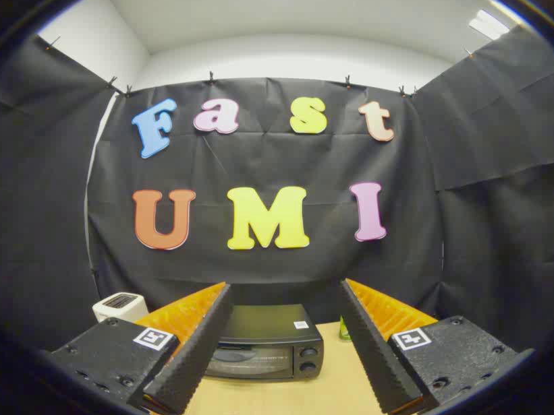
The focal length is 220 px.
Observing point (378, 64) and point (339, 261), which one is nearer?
point (339, 261)

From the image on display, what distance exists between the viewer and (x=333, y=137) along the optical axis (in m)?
1.03

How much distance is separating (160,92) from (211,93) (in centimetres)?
34.0

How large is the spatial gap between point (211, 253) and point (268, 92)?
0.98m

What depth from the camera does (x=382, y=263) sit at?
0.91 m

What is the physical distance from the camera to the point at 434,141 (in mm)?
949

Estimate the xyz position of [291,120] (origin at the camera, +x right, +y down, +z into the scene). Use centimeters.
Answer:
(7.1, -50.5, 103.1)

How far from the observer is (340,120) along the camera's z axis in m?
1.05

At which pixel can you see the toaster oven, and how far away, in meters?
(266, 350), 0.352 meters

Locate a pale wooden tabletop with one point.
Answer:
[289, 401]

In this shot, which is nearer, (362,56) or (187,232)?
(187,232)

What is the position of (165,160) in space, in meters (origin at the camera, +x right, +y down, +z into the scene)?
(-0.536, -0.258, 0.941)

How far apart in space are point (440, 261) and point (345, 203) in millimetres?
637

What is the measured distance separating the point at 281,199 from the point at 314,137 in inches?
15.57

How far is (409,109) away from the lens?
1.06m

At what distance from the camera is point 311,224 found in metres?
0.94

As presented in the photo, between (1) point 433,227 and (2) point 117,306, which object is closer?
(2) point 117,306

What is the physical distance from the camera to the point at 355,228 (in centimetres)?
92.4

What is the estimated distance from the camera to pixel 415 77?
1.15 m
